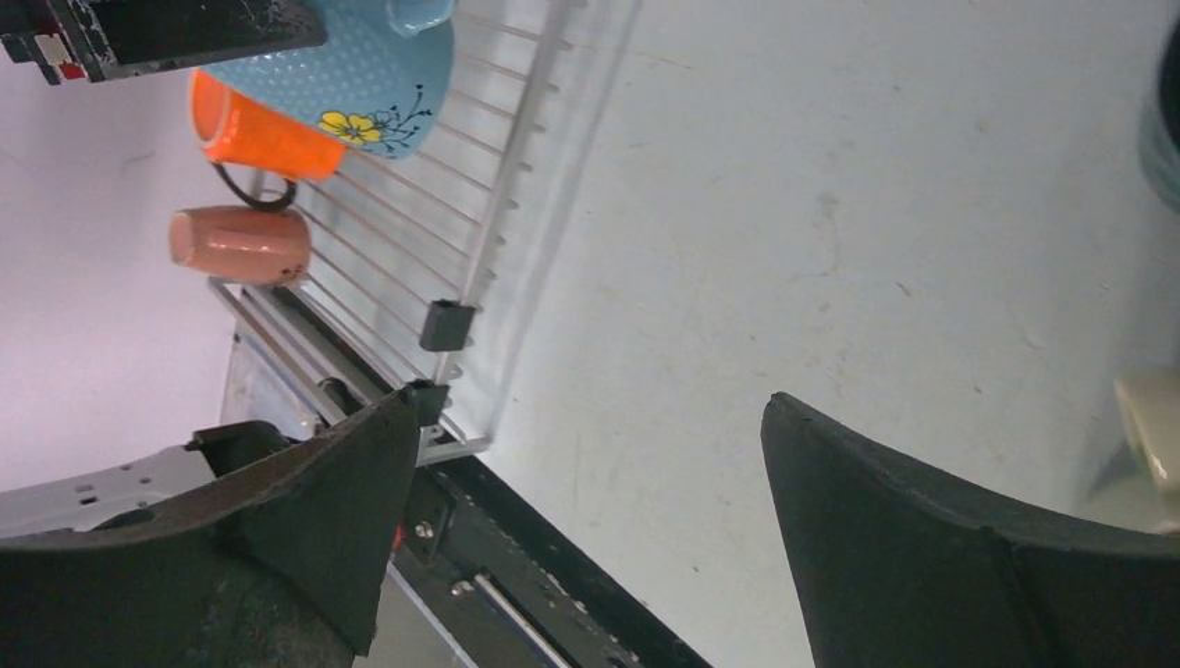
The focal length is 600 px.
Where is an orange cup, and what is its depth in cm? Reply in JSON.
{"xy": [248, 135], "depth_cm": 42.1}
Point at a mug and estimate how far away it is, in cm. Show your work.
Pixel: (358, 86)
Endpoints: (217, 79), (448, 79)
Size in pixels = 448 - 217 = 231 px
True size: about 10.1 cm
Depth = focal length * true size / size in pixels = 600 * 10.1 / 231 = 26.2 cm
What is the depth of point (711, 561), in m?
0.35
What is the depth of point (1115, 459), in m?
0.24
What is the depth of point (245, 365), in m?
0.69
